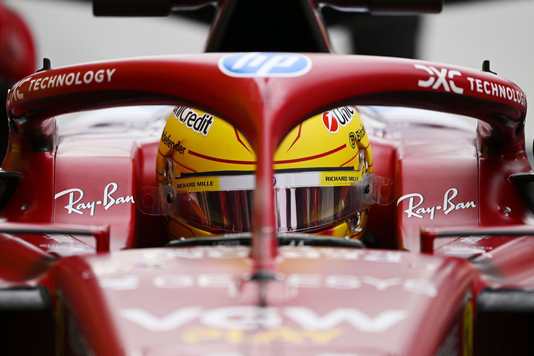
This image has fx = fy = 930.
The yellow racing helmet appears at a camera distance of 111.3 centimetres.
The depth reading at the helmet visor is 110.5 centimetres.
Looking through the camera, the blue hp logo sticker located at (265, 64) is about 91.1 centimetres away.
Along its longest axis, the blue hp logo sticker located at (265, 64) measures 9.1 centimetres.
